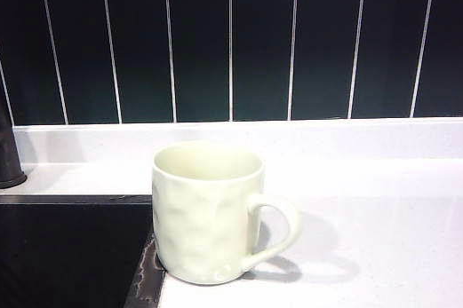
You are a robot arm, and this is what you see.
How wide is the mug, for grasping purposes? Roughly is fine. Don't use digits.
Answer:
one hundred eleven millimetres
camera to the mug distance pls
Roughly is fine. Don't use digits.
Answer:
two hundred eighty-seven millimetres
